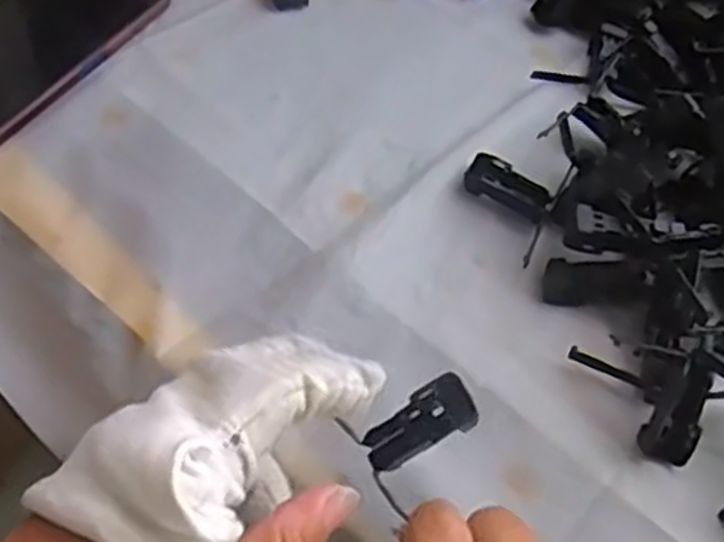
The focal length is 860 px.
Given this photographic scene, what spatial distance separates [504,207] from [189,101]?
185 millimetres

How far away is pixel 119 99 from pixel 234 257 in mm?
129

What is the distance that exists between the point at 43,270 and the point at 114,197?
0.050 metres

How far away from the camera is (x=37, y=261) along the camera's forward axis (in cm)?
41.6

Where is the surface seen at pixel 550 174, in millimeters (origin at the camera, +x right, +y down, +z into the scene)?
(102, -52, 464)

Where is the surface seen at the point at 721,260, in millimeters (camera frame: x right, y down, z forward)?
(166, -5, 395)

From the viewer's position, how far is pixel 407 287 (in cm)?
41.7

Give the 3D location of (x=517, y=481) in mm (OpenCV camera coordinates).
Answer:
(67, 90, 371)

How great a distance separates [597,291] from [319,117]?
181mm

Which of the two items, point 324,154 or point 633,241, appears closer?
point 633,241

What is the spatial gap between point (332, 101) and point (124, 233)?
0.473 feet

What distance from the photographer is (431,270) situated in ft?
1.395

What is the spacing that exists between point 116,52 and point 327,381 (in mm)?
307

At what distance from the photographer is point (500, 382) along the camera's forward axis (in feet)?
1.307

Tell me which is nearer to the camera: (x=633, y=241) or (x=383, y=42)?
(x=633, y=241)

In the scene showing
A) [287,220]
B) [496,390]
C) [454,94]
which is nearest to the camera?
[496,390]

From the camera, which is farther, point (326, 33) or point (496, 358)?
point (326, 33)

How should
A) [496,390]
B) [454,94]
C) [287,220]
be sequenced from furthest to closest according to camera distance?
[454,94], [287,220], [496,390]

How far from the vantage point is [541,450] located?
380 millimetres

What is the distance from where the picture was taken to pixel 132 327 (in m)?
0.397

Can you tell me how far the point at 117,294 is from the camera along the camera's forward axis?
40.7 centimetres

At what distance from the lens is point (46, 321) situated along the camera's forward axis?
404 millimetres

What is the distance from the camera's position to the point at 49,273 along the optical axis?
0.413m
